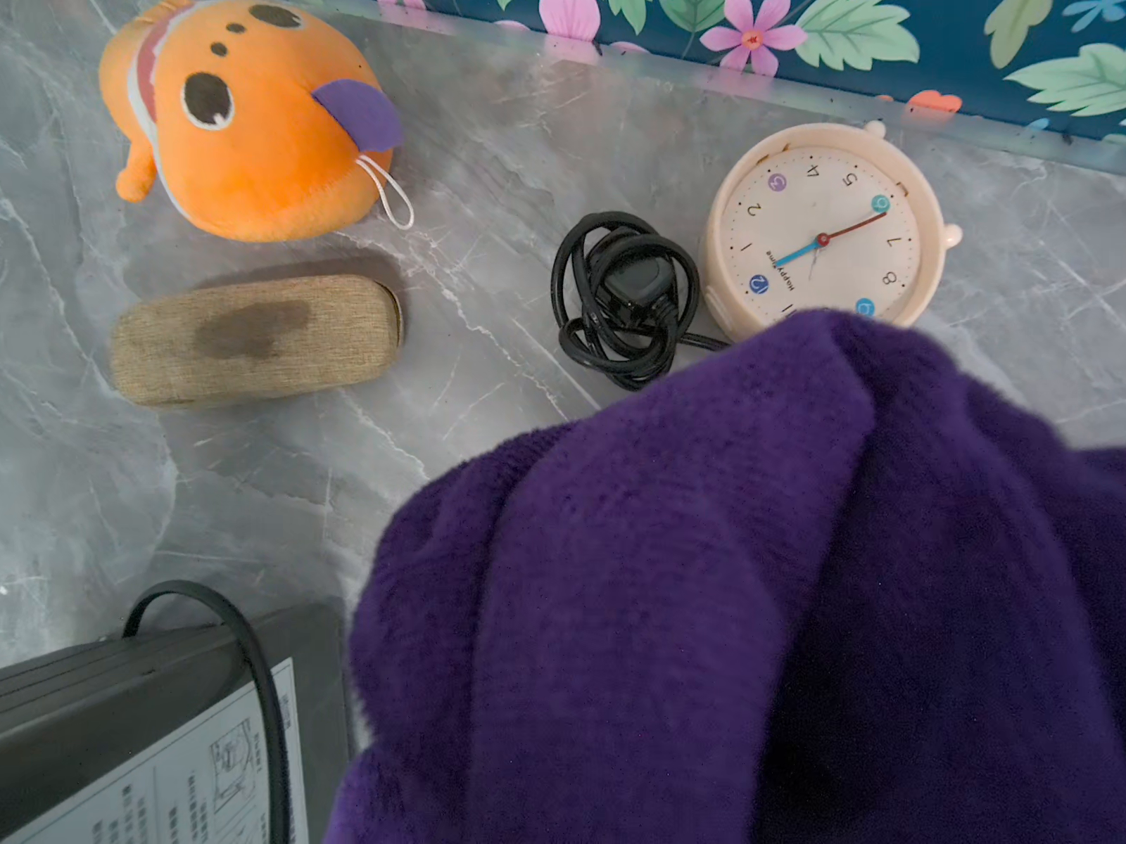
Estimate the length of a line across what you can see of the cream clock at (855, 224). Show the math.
True size ≈ 13.1 cm
Opposite edges: (702, 238), (942, 217)
Size in pixels = √((942 - 702)² + (238 - 217)²) = 241 px
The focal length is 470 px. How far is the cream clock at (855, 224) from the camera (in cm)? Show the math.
Distance = focal length × true size / size in pixels = 470 × 13.1 / 241 = 25.5 cm
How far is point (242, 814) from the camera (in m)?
0.18
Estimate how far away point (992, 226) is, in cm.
29.9
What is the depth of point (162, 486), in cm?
29.0
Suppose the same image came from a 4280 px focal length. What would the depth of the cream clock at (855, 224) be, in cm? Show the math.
Distance = focal length × true size / size in pixels = 4280 × 13.1 / 241 = 232.6 cm
